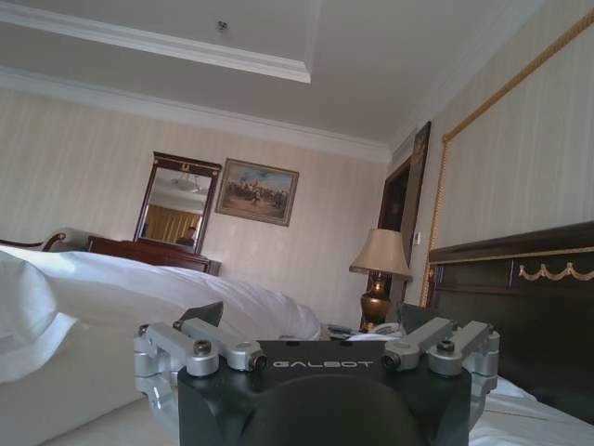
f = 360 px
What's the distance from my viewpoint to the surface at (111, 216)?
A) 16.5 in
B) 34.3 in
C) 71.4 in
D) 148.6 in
D
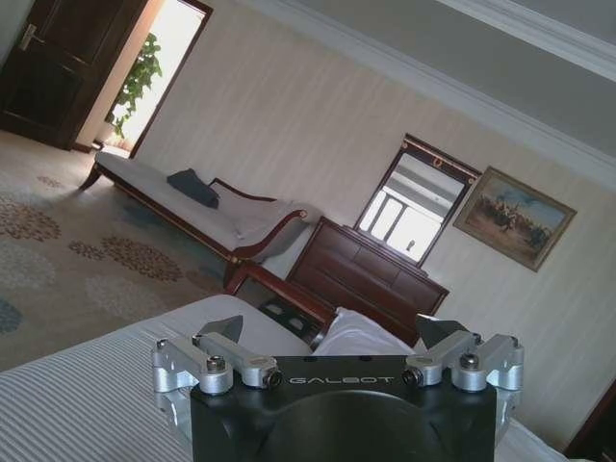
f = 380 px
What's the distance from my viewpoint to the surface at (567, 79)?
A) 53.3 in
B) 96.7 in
B
